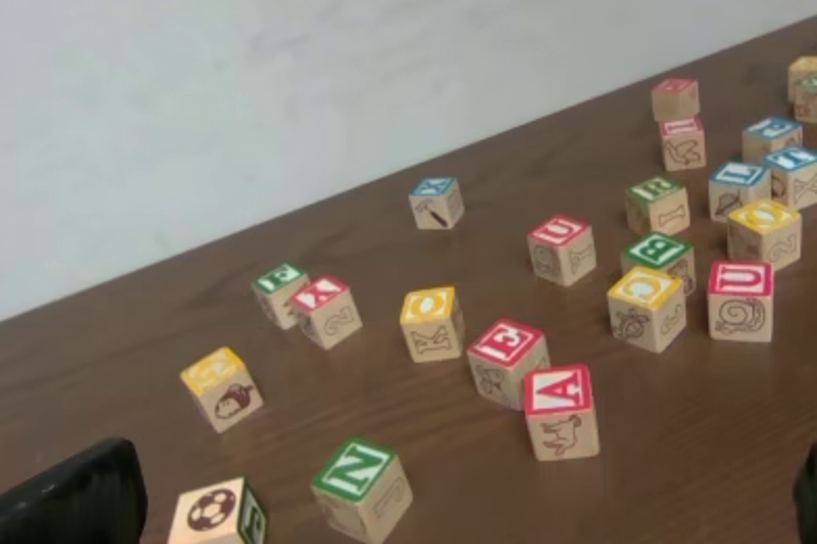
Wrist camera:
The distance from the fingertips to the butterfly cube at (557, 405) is twenty-one centimetres.
